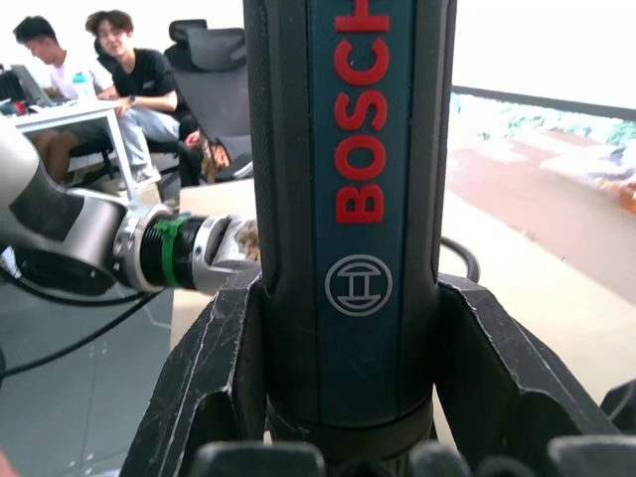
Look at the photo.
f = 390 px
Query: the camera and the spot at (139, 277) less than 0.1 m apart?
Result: No.
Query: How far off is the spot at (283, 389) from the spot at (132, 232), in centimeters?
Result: Approximately 23.1 cm.
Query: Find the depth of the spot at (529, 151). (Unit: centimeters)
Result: Approximately 74.0 cm.
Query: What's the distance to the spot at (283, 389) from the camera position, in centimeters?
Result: Approximately 7.9 cm.
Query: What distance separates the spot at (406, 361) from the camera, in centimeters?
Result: Approximately 7.4 cm.
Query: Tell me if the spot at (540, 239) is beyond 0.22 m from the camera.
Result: Yes.
